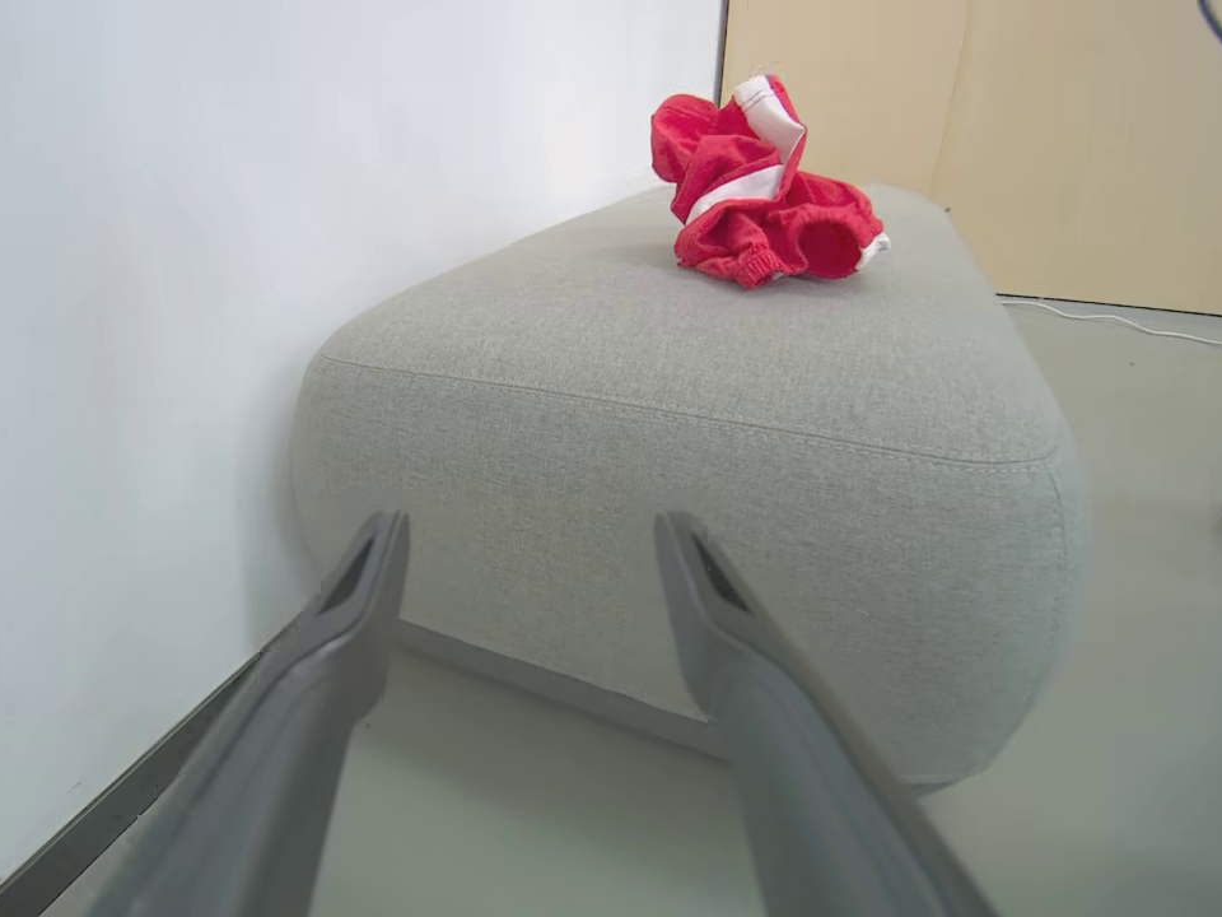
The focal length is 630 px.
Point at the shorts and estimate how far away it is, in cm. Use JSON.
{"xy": [760, 191], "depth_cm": 45.2}
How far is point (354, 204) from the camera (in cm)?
57.3
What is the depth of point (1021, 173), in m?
1.588
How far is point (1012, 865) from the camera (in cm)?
43.5
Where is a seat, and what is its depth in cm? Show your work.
Location: (684, 381)
Opposite edges: (332, 337), (1086, 538)
Apparent span = √((1086 − 332)² + (538 − 337)²) = 780 px
Real span ≈ 49.9 cm
Depth = focal length × real span ÷ apparent span = 630 × 49.9 ÷ 780 = 40.3 cm
